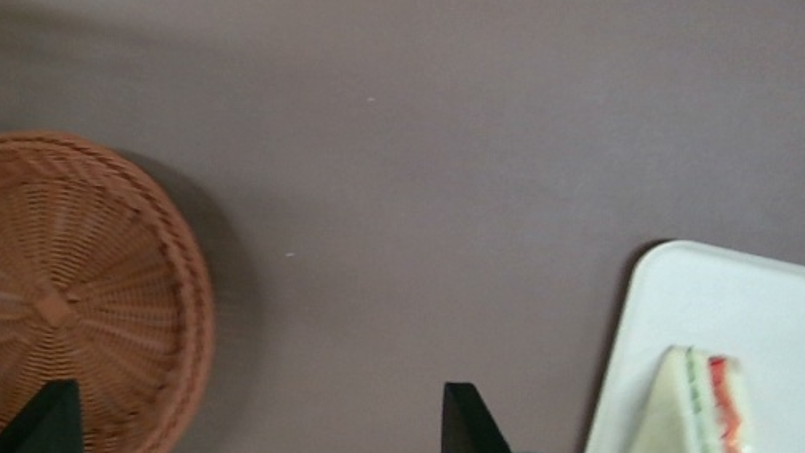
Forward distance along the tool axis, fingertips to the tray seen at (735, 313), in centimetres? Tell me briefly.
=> About 28.7 cm, forward only.
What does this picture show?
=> A gripper's dark fingertips are above a grey-brown surface, with a round wicker basket on the left and a white tray holding a sandwich on the right.
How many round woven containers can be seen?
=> There is one round woven container.
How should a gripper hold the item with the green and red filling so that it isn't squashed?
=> Gently, with a light grip
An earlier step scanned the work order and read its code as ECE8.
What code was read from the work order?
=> The work order's code was ECE8.
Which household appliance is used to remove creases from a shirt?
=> An iron
